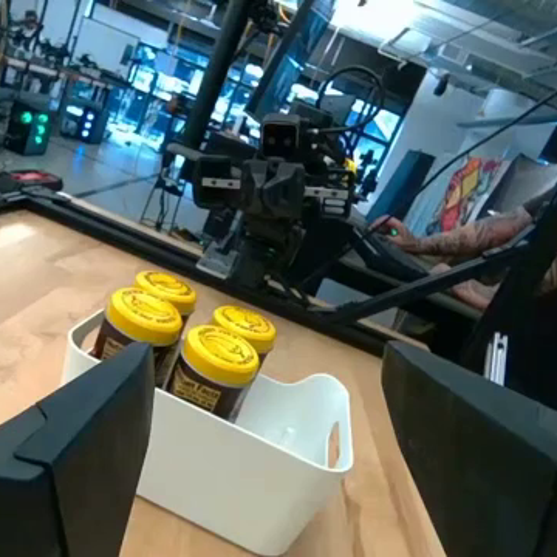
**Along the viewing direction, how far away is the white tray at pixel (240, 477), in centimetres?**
About 29.9 centimetres from the camera.

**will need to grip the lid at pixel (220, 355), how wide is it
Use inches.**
Around 1.8 inches, I'd say.

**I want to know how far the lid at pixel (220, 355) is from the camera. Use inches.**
It's 11.7 inches away.

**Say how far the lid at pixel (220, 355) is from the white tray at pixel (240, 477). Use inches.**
~2.9 inches

